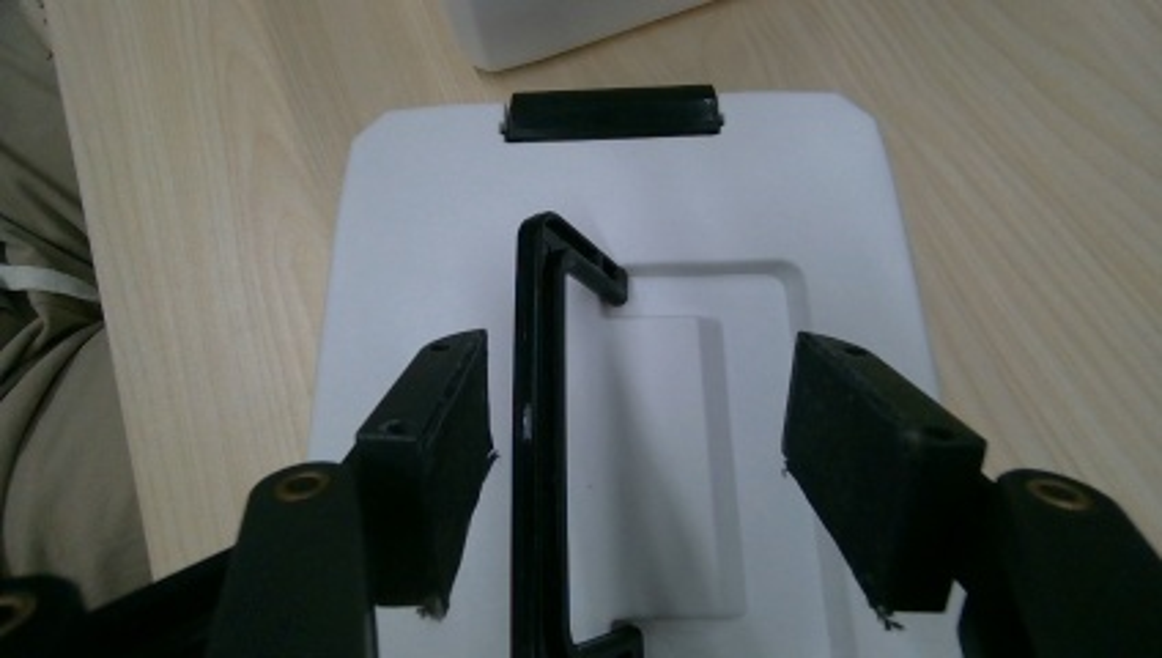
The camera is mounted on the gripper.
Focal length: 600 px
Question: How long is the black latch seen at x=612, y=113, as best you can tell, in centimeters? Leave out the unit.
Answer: 6.8

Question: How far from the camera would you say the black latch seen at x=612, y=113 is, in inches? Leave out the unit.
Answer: 7.5

